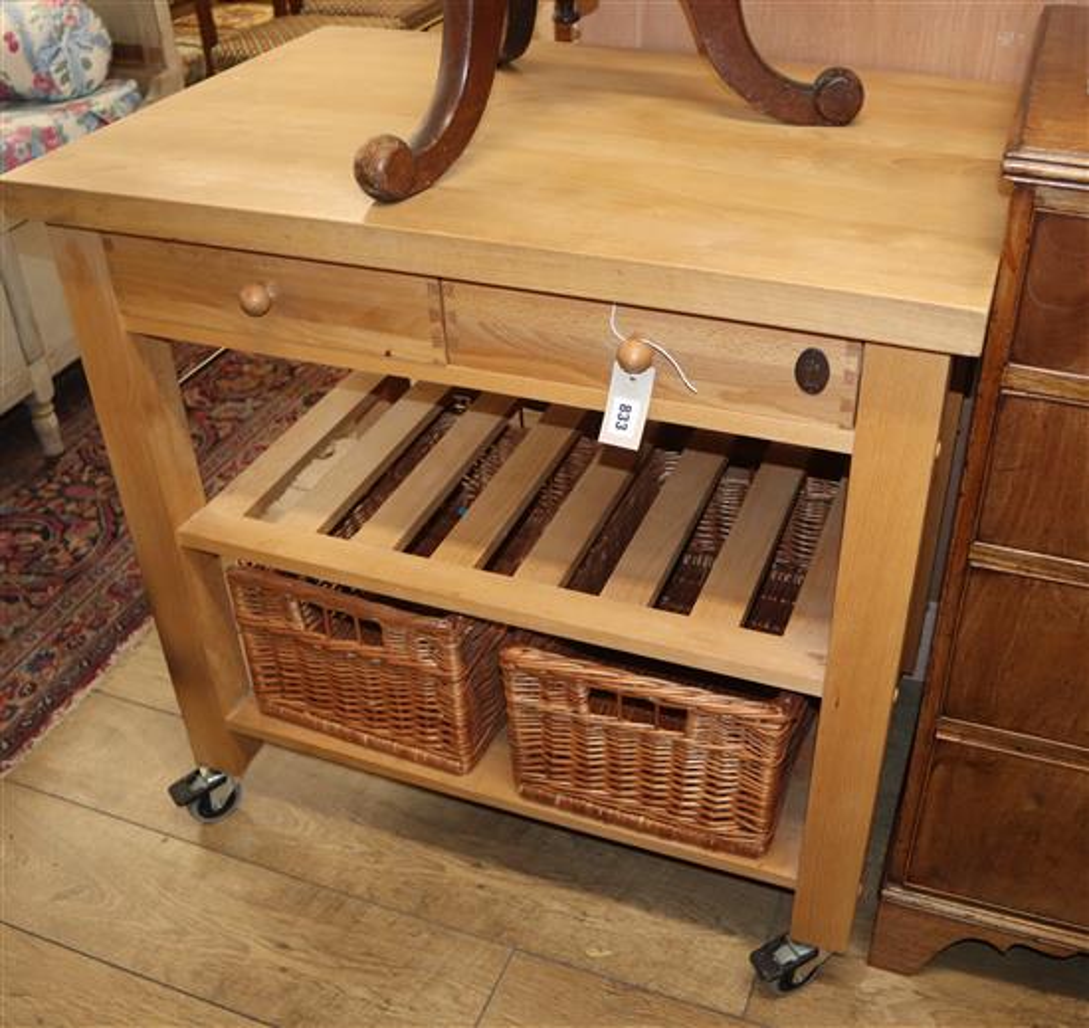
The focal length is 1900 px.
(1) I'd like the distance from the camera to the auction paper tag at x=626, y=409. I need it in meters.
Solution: 1.96
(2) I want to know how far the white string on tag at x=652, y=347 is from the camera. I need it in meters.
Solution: 1.93
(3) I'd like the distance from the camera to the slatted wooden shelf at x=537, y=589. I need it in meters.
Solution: 2.20
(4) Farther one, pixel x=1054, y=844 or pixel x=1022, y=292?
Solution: pixel x=1054, y=844
